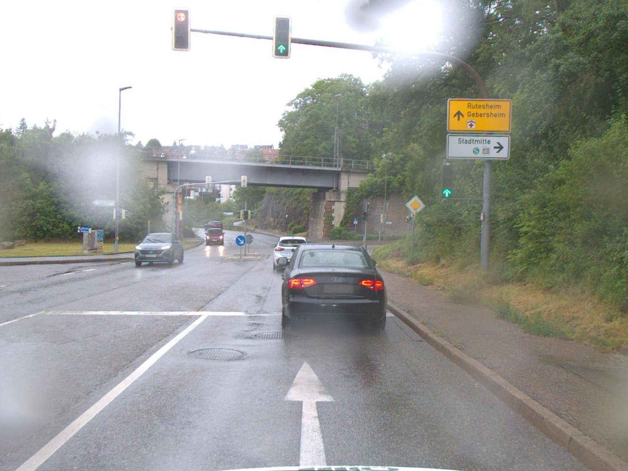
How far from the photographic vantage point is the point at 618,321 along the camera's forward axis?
9305mm

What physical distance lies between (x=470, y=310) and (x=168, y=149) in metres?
61.7

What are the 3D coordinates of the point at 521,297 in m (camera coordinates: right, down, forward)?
(4.37, 1.24, 13.36)

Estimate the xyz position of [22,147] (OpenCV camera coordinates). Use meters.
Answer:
(-28.25, -8.12, 61.43)

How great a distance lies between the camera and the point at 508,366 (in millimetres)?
7133

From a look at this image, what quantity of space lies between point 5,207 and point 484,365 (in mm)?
54430

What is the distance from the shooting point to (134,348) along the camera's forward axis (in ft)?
27.8

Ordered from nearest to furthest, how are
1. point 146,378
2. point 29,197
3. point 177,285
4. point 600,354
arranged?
point 146,378 < point 600,354 < point 177,285 < point 29,197

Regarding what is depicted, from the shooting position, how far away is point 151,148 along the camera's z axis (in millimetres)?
70062

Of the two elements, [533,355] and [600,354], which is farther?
[600,354]

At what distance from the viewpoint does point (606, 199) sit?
12.1 m

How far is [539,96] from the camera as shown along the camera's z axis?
18.9 meters

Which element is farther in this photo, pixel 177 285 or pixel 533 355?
pixel 177 285

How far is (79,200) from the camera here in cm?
5558

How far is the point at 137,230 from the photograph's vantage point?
57.6 metres

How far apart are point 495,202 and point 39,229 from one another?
45299mm

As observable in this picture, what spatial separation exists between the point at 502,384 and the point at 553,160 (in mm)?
11750

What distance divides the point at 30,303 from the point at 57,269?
13.5m

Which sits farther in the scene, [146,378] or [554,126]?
[554,126]

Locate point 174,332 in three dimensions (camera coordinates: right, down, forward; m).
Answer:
(-2.19, 1.44, 9.94)

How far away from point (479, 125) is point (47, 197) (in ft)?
154

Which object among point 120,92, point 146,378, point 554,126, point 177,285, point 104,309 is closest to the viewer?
point 146,378

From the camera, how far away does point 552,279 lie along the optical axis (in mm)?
13468
